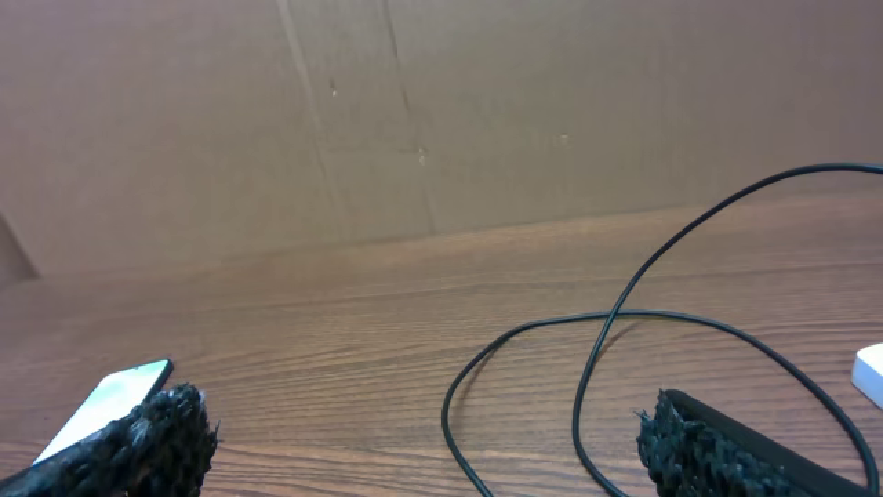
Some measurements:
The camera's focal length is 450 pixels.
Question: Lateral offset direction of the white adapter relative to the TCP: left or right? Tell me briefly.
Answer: Confirmed: right.

